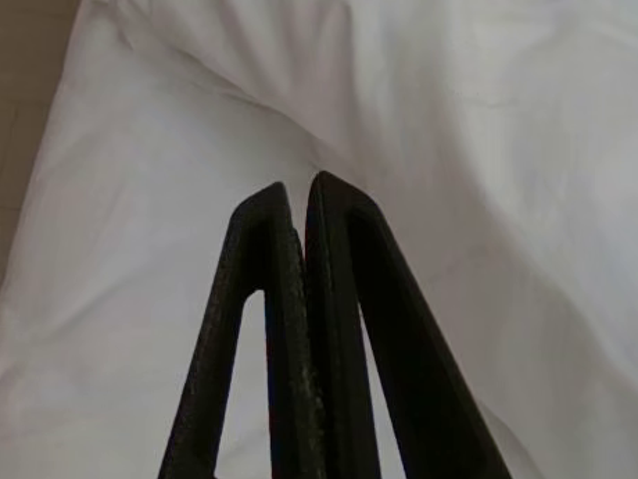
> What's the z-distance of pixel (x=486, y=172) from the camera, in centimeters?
Around 37.9 centimeters.
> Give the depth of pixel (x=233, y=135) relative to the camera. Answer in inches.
Roughly 20.6 inches from the viewpoint.
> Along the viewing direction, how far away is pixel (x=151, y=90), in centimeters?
Roughly 54.0 centimeters.
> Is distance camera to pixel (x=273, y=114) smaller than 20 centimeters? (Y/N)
N
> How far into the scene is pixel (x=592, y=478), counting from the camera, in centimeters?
About 38.2 centimeters from the camera.
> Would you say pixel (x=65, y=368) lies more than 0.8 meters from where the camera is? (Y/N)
N
